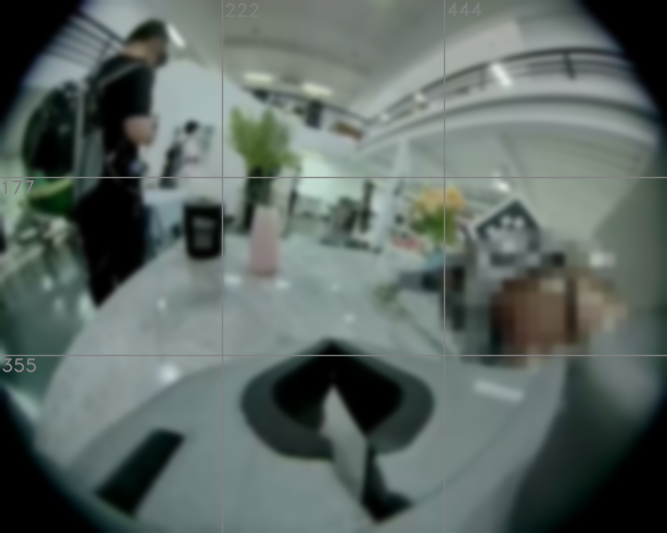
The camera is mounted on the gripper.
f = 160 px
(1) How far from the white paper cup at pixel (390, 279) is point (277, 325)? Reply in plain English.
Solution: Around 7.8 inches.
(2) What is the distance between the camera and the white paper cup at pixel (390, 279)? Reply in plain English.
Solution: Around 10.7 inches.
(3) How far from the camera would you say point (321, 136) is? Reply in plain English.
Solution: I'd say 154.6 inches.
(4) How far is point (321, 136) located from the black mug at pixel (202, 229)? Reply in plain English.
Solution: Roughly 204.7 inches.
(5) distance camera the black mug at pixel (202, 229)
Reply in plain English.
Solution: Approximately 9.7 inches.
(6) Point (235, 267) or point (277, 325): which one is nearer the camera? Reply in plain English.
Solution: Point (277, 325), it seems.
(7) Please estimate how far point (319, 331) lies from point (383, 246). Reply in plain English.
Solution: ~123.3 inches
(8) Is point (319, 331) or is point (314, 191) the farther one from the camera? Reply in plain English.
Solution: Point (314, 191) is the more distant one.
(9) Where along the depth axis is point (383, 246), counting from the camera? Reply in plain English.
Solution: Somewhere near 123.2 inches.
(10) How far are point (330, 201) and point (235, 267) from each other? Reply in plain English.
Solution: About 207.3 inches apart.
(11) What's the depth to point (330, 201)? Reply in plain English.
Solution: Close to 201.5 inches.
